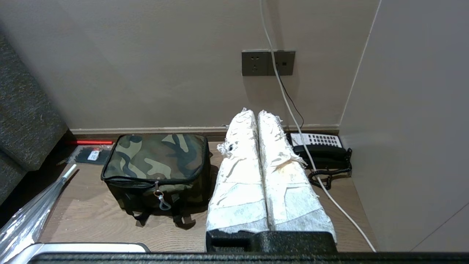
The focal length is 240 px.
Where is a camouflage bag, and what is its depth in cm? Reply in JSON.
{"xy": [155, 175], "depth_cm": 72.1}
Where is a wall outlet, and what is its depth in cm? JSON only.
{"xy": [256, 59], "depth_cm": 78.8}
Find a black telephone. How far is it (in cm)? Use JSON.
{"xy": [331, 156], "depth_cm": 88.5}
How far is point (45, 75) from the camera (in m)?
0.850
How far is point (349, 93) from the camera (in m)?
0.878
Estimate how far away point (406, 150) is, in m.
0.565
